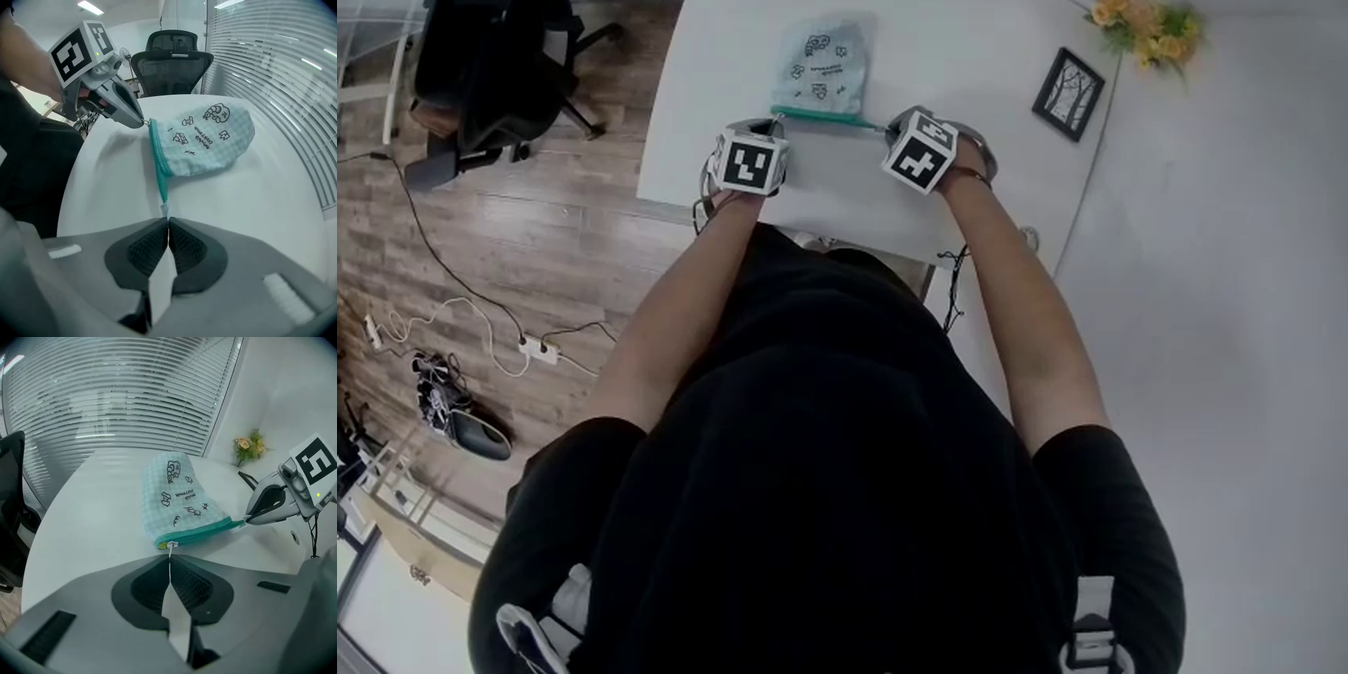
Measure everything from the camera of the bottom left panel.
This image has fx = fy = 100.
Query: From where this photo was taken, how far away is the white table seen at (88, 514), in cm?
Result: ~14.5 cm
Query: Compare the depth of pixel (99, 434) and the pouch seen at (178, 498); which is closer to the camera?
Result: the pouch seen at (178, 498)
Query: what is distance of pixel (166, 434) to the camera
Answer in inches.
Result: ~15.9 in
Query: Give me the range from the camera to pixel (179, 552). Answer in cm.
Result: ~13.3 cm
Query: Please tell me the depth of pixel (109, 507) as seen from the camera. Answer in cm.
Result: ~16.3 cm
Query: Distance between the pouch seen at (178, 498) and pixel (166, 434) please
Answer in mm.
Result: ~391 mm
